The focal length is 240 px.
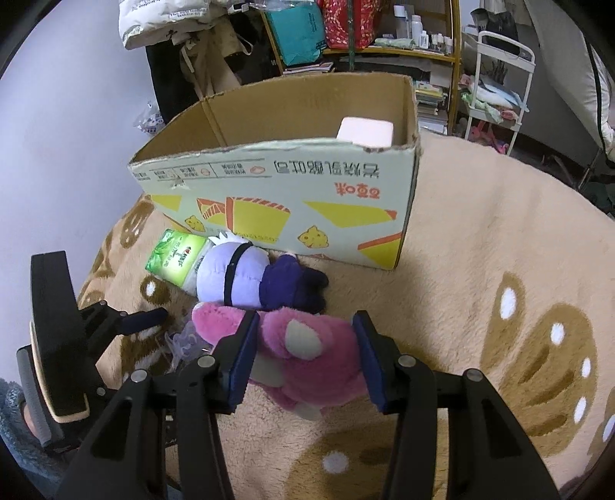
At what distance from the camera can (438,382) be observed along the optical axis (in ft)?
0.217

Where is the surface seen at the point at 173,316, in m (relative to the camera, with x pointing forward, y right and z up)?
(0.208, -0.135, -0.062)

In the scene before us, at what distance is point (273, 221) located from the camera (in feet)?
0.566

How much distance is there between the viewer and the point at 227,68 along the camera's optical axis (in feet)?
2.280

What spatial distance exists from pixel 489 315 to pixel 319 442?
16.9 centimetres

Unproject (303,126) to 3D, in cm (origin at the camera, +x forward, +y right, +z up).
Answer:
(24.2, -0.3, 14.6)

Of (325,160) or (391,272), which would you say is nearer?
(325,160)

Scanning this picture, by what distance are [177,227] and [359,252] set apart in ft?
0.674

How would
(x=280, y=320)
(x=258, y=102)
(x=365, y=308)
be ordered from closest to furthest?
(x=280, y=320), (x=365, y=308), (x=258, y=102)

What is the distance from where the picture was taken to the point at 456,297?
165mm

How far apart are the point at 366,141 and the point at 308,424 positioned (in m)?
0.237

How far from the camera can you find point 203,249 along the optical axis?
200mm

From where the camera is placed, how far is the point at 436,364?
14.5cm

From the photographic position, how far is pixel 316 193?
134 millimetres

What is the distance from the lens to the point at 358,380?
0.321 feet

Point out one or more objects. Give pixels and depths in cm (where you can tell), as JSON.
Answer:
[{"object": "pink plush bear", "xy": [307, 356], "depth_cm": 9.6}, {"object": "open cardboard box", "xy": [291, 184], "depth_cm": 13.3}, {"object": "pale pink block", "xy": [364, 133], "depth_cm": 19.0}, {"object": "white cart", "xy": [496, 76]}]

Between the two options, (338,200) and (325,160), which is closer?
(325,160)

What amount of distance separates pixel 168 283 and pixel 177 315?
0.043 metres
